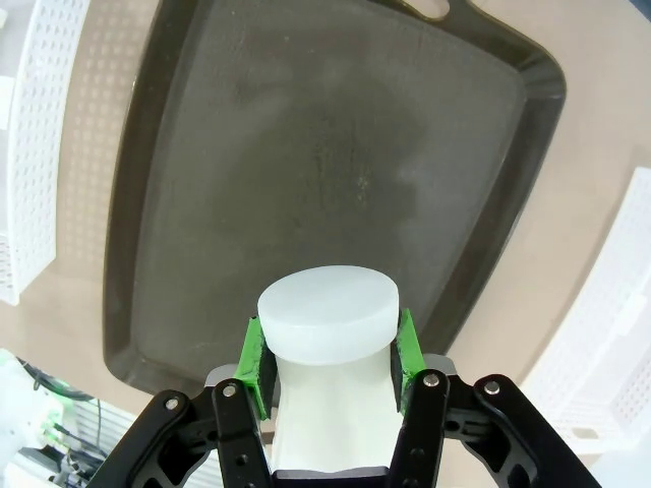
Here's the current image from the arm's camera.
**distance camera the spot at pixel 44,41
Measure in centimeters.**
16.6 centimeters

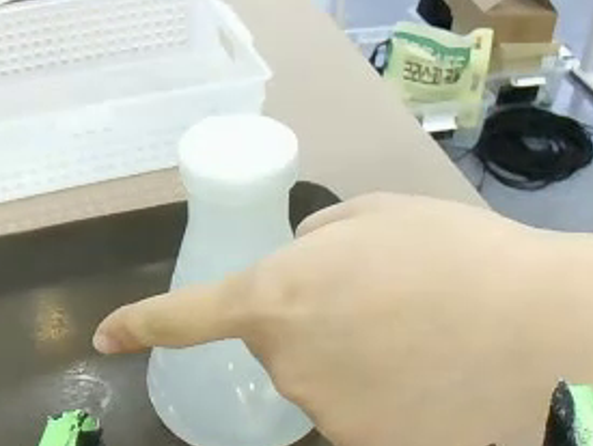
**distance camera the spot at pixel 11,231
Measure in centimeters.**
54.6 centimeters

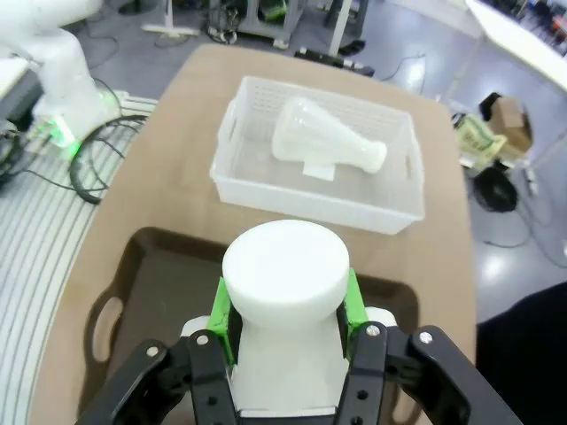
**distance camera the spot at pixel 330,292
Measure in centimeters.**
11.5 centimeters

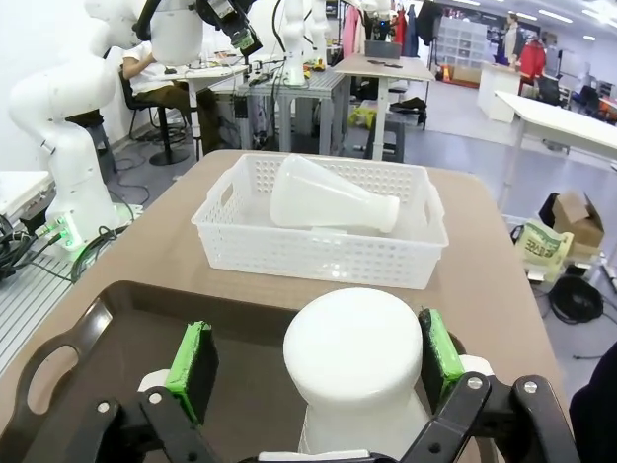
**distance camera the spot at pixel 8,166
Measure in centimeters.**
194.1 centimeters

